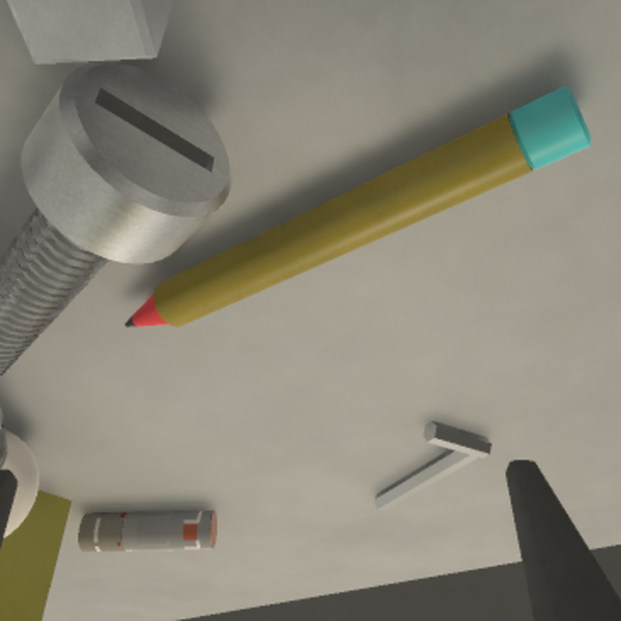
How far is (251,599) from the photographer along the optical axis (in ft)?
1.542

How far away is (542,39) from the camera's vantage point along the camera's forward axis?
13.3cm

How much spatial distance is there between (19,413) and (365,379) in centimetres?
13.6

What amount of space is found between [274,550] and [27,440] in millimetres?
169

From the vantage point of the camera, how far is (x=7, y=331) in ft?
0.556

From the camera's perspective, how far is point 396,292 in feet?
0.654

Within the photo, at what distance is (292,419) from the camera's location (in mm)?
264

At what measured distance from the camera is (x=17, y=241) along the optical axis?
0.154 metres

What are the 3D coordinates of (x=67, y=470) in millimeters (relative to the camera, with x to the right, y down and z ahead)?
(-109, 72, 302)

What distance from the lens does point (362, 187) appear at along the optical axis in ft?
0.520

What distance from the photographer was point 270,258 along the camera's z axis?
169 millimetres

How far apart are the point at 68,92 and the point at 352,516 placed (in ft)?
0.911

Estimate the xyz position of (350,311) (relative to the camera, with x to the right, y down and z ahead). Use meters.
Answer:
(0.013, 0.000, 0.207)

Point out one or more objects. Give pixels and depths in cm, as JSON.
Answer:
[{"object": "battery", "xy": [148, 531], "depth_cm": 32.7}, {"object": "bolt", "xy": [90, 204], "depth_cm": 12.2}, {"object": "marker", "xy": [375, 209], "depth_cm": 15.5}, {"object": "hex key", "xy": [436, 465], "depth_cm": 28.5}]
